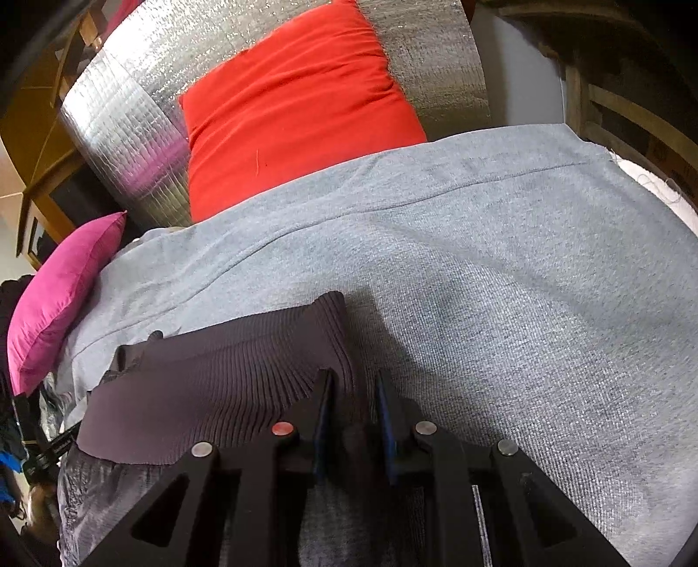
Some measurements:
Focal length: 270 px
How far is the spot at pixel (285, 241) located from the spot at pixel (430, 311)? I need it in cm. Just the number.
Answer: 13.5
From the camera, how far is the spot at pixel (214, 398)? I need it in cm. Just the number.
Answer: 12.8
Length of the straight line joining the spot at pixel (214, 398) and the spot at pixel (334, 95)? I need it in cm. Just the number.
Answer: 36.8
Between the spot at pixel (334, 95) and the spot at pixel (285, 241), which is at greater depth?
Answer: spot at pixel (334, 95)
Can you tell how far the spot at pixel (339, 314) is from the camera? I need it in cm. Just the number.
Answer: 14.2
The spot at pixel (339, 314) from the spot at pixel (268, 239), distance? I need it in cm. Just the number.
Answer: 11.8
